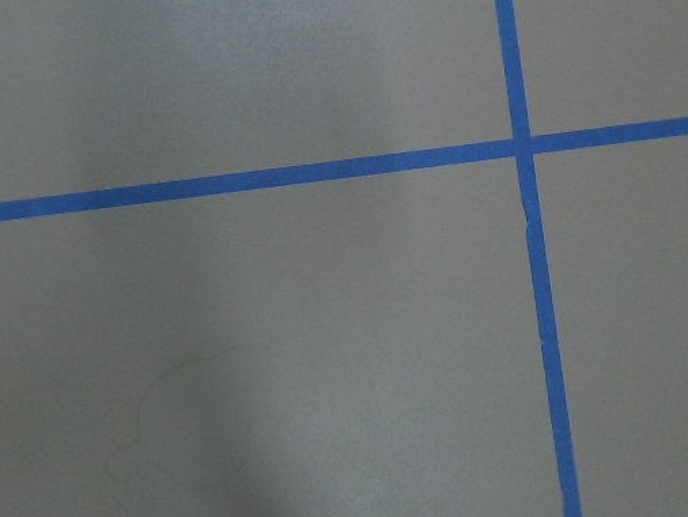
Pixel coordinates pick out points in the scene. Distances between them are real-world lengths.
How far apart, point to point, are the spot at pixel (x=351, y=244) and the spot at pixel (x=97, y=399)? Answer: 16.3 centimetres
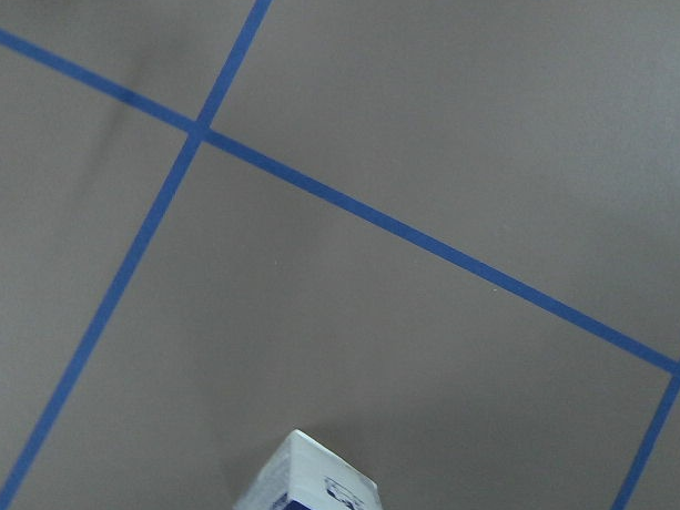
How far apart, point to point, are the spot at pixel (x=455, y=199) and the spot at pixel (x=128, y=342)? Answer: 25.6 centimetres
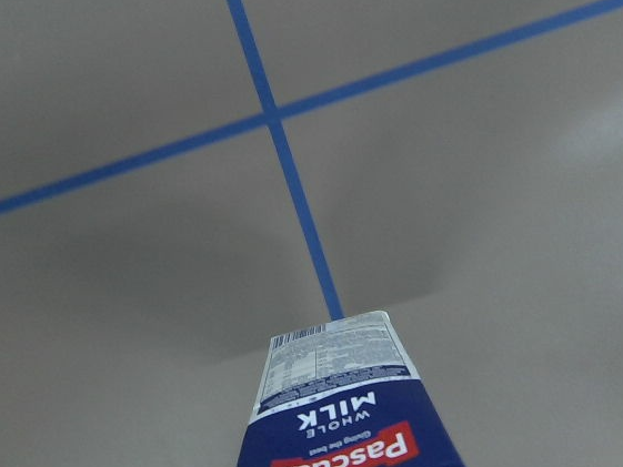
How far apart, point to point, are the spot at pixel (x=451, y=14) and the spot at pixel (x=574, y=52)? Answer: 9.3 centimetres
